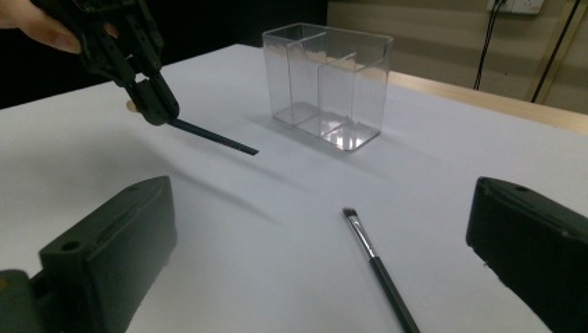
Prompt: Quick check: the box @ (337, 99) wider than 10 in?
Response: no

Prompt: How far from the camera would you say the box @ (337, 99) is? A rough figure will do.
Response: ~11 in

